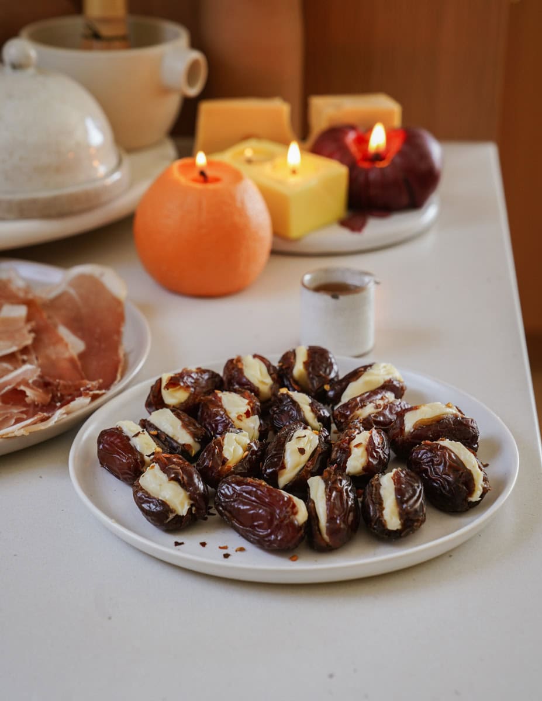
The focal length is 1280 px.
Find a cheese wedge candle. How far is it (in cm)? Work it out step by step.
Location: (293, 183)
Opposite edges: (232, 147), (342, 216)
Apparent size = √((342 - 232)² + (216 - 147)²) = 130 px
True size ≈ 9.1 cm
Depth = focal length · true size / apparent size = 1280 · 9.1 / 130 = 89.6 cm
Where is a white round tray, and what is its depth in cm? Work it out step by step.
Location: (366, 236)
Opposite edges: (273, 252), (437, 215)
Apparent size = √((437 - 273)² + (252 - 215)²) = 168 px
True size ≈ 11.7 cm
Depth = focal length · true size / apparent size = 1280 · 11.7 / 168 = 89.1 cm
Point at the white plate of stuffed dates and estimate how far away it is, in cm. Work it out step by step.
Location: (294, 469)
Opposite edges: (69, 465), (515, 469)
Apparent size = √((515 - 69)² + (469 - 465)²) = 446 px
True size ≈ 22.2 cm
Depth = focal length · true size / apparent size = 1280 · 22.2 / 446 = 63.7 cm
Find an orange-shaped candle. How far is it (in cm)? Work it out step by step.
Location: (202, 228)
Opposite edges: (164, 171), (241, 288)
Apparent size = √((241 - 164)² + (288 - 171)²) = 140 px
True size ≈ 9.0 cm
Depth = focal length · true size / apparent size = 1280 · 9.0 / 140 = 82.3 cm
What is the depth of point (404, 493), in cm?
61.3
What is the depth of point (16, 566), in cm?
62.1
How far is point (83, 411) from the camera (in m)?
0.69
